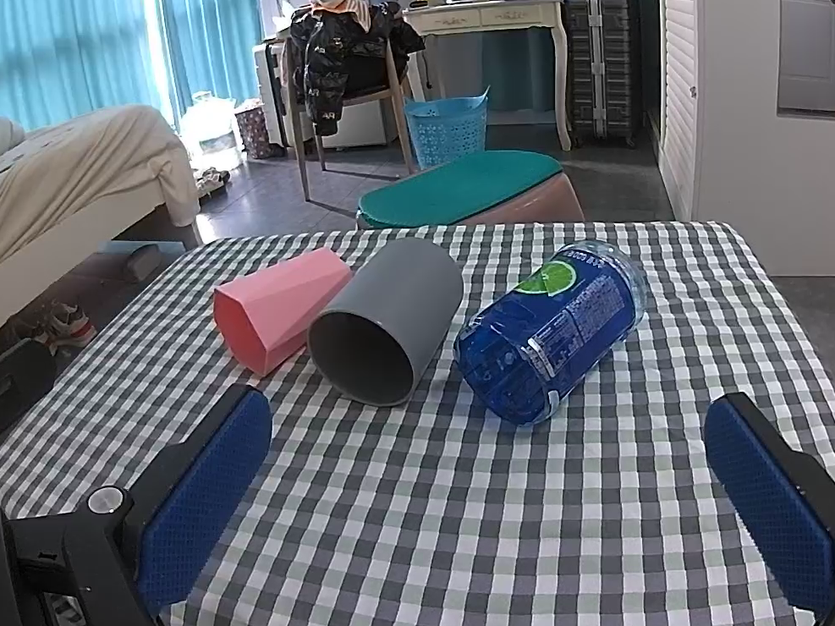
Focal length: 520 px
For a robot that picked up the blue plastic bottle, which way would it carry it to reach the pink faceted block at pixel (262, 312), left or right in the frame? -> left
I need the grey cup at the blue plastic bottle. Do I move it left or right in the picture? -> right
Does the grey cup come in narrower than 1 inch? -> no
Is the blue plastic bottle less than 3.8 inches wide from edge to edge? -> yes
